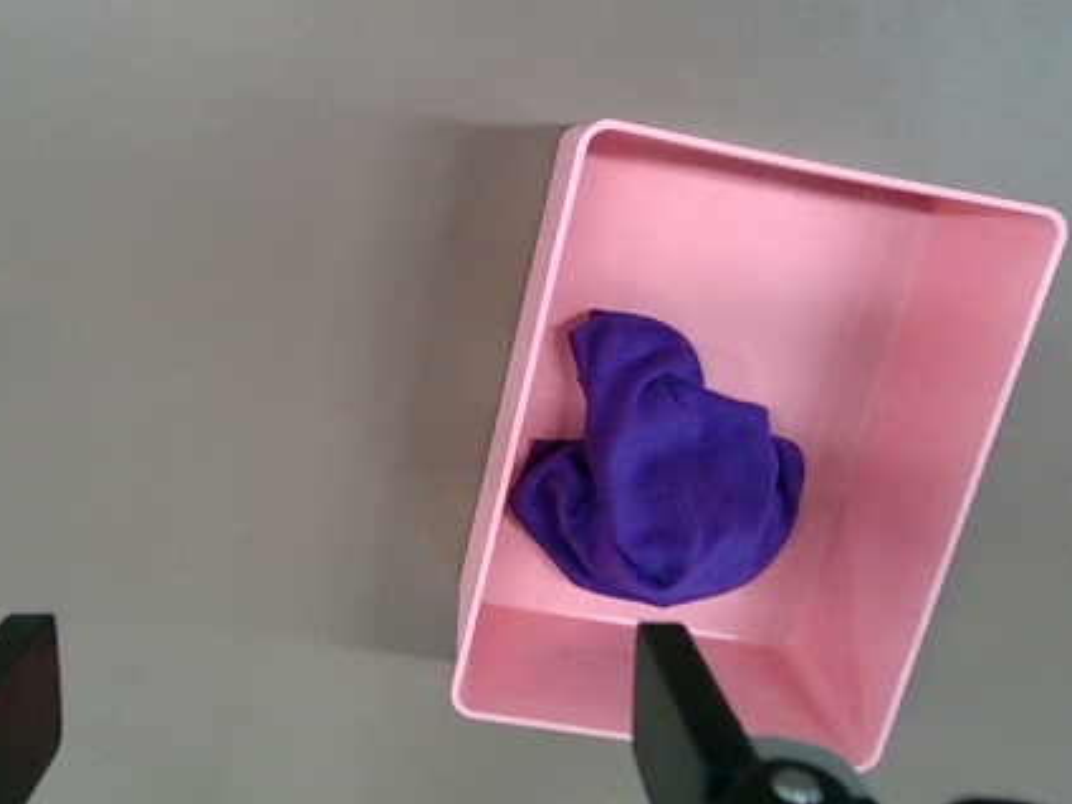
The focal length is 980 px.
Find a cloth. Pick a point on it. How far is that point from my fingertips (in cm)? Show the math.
Where the fingertips would meet: pixel (356, 640), depth ≈ 16.4 cm
Cloth: pixel (653, 491), depth ≈ 53.7 cm
Ahead = object depth - fingertip depth = 53.7 - 16.4 = 37.3 cm
Right of the fingertips ≈ 13.8 cm
Down from the fingertips ≈ 5.4 cm
Distance = √(ahead² + right² + down²) = √(37.3² + 13.8² + 5.4²) = 40.1 cm
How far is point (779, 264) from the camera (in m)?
0.570
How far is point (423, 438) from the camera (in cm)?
59.1
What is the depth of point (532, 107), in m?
0.544
